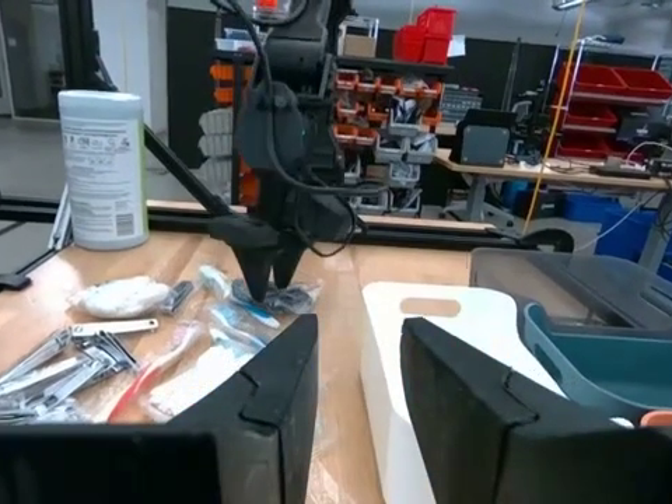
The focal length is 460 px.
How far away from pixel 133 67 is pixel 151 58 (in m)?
0.233

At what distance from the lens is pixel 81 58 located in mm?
645

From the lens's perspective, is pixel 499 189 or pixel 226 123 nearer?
pixel 226 123

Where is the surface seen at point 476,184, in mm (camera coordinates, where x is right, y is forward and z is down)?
(903, 2973, -438)

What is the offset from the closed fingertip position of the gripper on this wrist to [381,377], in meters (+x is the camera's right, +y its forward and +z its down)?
(0.025, 0.193, 0.064)

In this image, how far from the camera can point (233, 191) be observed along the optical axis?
2.943 metres

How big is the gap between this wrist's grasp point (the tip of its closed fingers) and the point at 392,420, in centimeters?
17.2

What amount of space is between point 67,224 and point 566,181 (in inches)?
98.14

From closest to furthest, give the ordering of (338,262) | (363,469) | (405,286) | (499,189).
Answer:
(363,469)
(405,286)
(338,262)
(499,189)

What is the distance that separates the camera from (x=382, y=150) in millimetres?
2467

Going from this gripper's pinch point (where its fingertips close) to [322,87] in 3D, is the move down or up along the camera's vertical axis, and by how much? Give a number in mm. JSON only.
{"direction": "up", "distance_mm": 180}

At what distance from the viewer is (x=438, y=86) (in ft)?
7.986

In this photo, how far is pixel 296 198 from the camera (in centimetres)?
44.8

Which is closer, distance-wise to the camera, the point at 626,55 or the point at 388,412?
the point at 388,412

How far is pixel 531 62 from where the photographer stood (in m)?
4.895

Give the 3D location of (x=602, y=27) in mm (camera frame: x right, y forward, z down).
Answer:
(2789, 4872, -2356)

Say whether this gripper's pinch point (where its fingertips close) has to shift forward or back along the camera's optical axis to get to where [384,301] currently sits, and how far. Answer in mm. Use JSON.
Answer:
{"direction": "forward", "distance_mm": 304}

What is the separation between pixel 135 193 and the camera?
64.2 cm

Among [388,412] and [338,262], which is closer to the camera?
[388,412]

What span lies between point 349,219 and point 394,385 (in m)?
0.228

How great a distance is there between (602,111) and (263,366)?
231.72 inches

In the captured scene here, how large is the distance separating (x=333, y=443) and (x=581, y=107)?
562.4cm

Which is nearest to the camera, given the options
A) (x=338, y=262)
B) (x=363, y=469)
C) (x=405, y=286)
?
(x=363, y=469)

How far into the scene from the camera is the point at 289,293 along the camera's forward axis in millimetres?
543

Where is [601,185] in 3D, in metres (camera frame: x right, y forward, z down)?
(1.461, 2.566, -0.367)

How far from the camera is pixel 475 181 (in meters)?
2.973

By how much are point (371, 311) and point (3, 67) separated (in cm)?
619.6
